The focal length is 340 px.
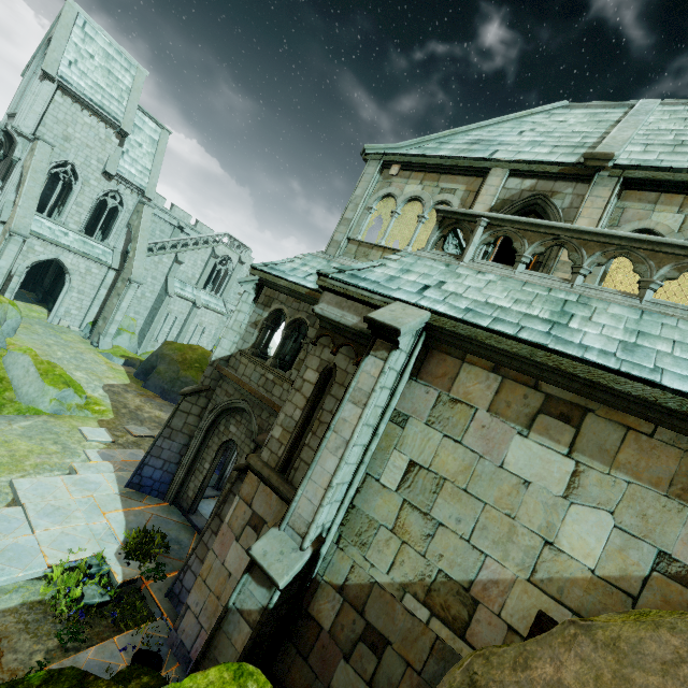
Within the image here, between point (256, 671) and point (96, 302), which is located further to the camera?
point (96, 302)

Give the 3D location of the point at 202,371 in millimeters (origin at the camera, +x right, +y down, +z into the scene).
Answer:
(-9747, 1890, 23719)

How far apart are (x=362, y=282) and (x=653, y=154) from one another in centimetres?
826

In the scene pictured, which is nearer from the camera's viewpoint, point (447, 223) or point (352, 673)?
point (352, 673)

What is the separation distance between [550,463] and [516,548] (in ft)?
4.20

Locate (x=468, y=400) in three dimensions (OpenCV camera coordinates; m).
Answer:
(2.03, 0.92, 5.63)

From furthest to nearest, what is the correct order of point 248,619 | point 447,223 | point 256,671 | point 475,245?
point 447,223
point 475,245
point 248,619
point 256,671

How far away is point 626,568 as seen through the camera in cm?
424

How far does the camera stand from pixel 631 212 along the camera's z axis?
8.04m

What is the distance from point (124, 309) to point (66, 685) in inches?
1065

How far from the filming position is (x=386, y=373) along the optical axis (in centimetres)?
566

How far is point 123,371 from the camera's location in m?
23.3

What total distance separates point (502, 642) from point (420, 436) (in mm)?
2848

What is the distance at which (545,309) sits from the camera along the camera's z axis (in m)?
5.73

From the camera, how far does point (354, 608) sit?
223 inches

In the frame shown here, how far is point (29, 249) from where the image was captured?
78.7 ft

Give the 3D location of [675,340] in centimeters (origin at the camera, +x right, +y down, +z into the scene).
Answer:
(469, -5, 487)

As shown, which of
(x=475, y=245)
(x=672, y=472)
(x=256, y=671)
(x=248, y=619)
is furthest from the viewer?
(x=475, y=245)

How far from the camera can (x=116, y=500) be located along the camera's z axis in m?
10.6

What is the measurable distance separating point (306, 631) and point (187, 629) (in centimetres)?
305

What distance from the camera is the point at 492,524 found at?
503 cm

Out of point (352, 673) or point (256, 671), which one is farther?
point (352, 673)

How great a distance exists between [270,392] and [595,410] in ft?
26.7
